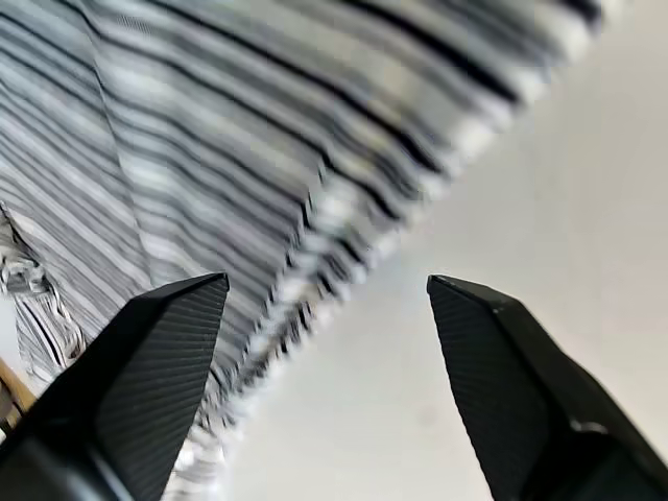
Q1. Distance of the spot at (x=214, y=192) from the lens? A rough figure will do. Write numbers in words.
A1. thirteen centimetres

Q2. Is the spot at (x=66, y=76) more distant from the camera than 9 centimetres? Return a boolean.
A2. true

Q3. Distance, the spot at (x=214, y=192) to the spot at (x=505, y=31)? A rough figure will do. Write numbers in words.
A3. eleven centimetres

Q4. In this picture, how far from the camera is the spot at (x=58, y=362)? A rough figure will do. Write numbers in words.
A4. twenty-eight centimetres

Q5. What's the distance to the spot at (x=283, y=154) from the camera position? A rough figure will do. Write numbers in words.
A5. eleven centimetres

